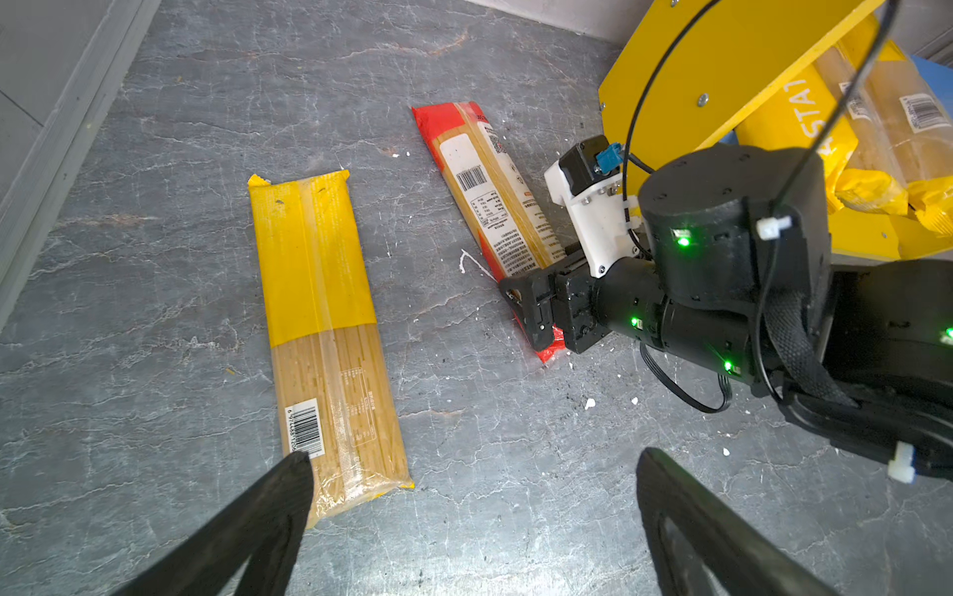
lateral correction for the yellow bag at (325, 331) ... left
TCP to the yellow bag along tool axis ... 16.6cm
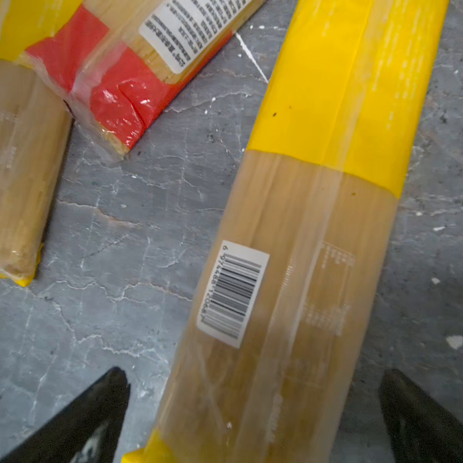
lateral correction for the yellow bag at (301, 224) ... right
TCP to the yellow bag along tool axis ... 4.3cm
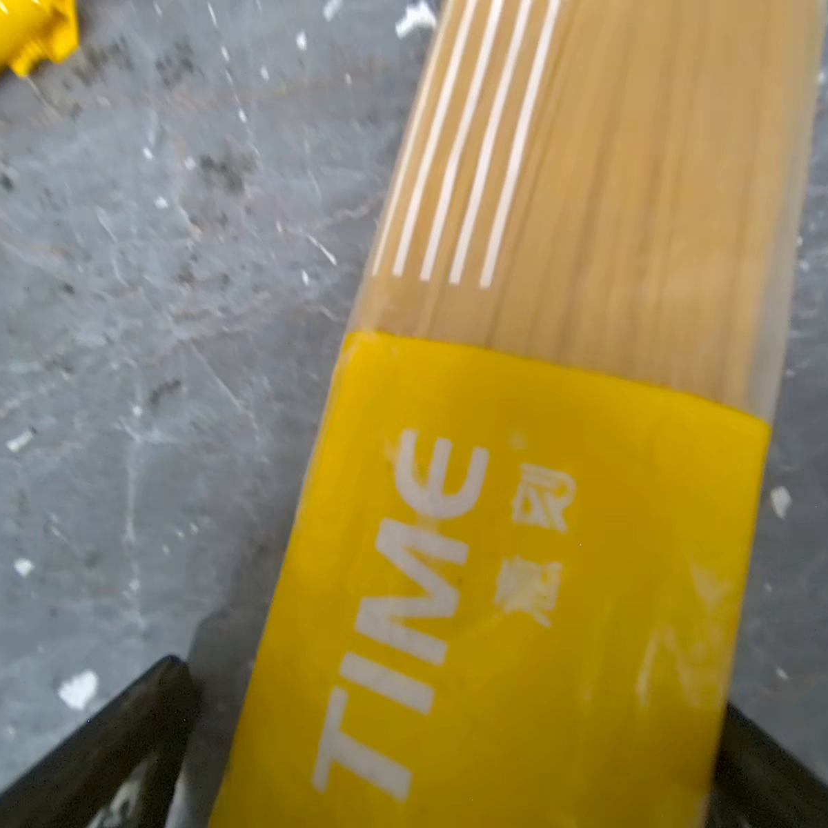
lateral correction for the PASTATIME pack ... right
